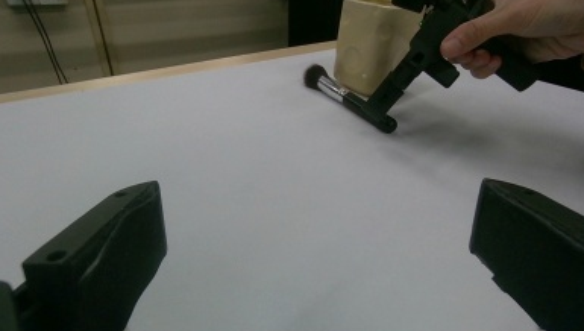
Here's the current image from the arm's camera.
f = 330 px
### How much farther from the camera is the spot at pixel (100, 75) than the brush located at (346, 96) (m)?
0.982 meters

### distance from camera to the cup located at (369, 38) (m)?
0.396 meters

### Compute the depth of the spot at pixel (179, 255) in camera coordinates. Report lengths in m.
0.202 meters

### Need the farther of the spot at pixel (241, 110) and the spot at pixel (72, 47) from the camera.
The spot at pixel (72, 47)

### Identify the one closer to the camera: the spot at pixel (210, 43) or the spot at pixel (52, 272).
The spot at pixel (52, 272)

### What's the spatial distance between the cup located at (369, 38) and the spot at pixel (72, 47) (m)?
1.315 meters

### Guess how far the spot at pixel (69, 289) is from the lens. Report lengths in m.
0.057 meters

